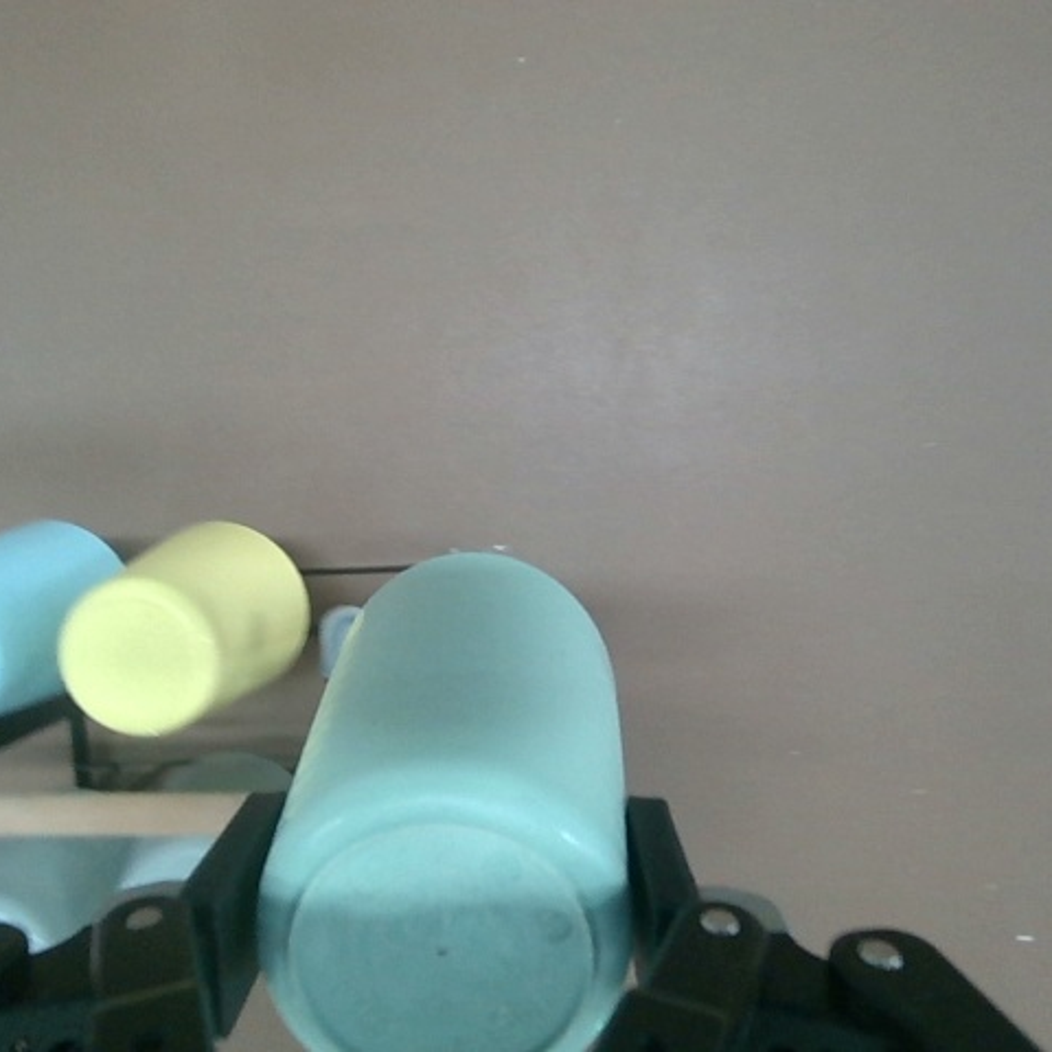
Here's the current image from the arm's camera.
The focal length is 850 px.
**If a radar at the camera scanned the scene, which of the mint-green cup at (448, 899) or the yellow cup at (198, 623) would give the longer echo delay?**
the yellow cup

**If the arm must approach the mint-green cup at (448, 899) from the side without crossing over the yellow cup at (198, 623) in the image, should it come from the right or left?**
right

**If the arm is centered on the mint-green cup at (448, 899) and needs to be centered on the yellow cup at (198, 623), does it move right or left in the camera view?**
left

